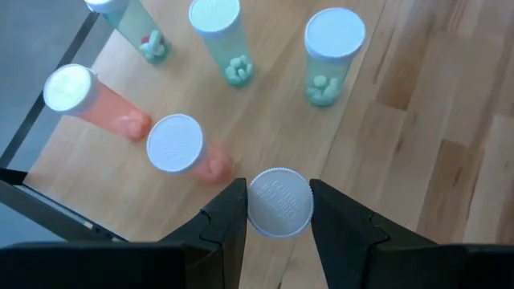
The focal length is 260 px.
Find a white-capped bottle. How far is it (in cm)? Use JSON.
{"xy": [279, 203], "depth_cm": 9.8}
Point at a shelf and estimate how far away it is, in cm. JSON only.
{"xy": [377, 128], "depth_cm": 30.5}
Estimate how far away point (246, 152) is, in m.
0.168
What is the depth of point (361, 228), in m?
0.066
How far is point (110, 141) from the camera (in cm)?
18.8
